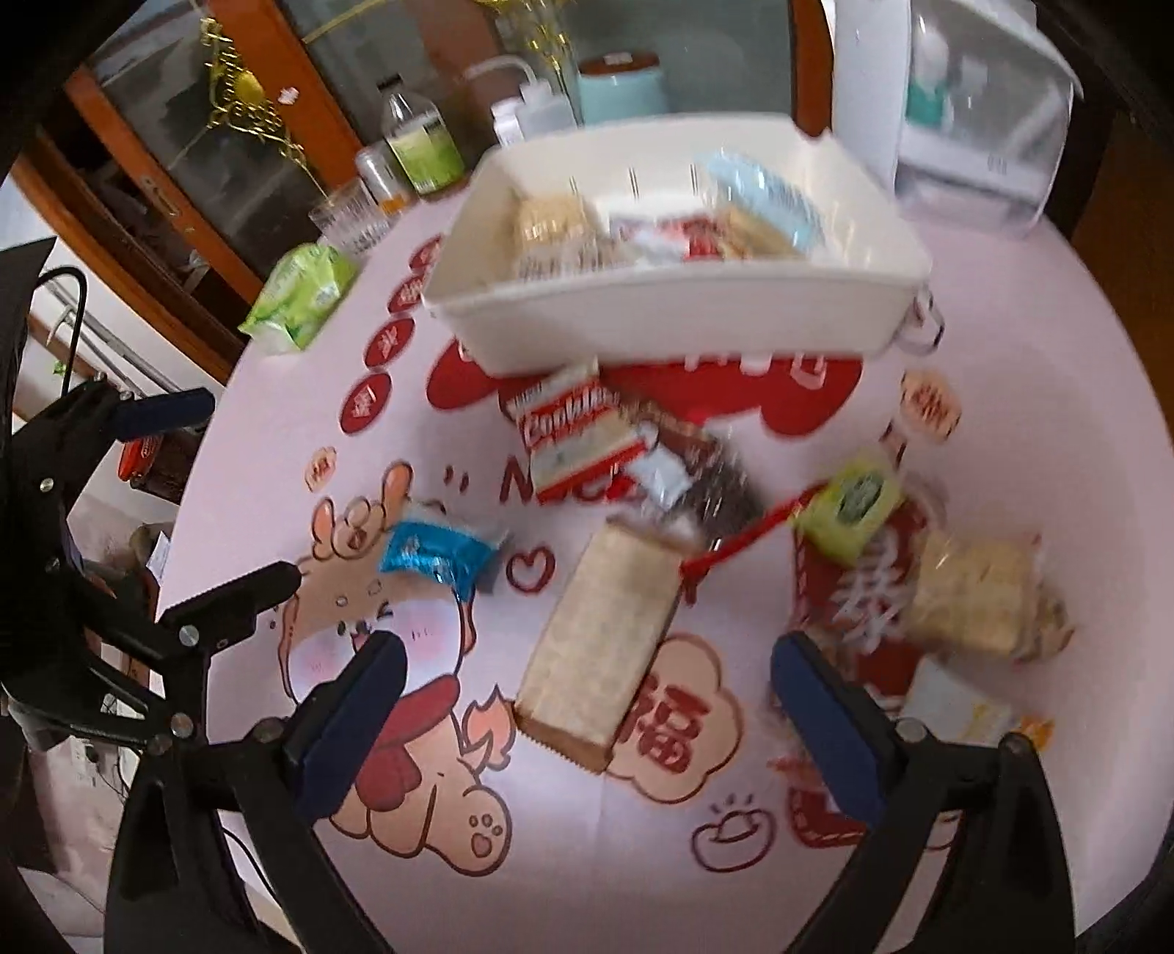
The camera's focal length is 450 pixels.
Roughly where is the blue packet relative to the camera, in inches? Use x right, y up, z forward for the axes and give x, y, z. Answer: (-3.4, -1.1, 9.9)
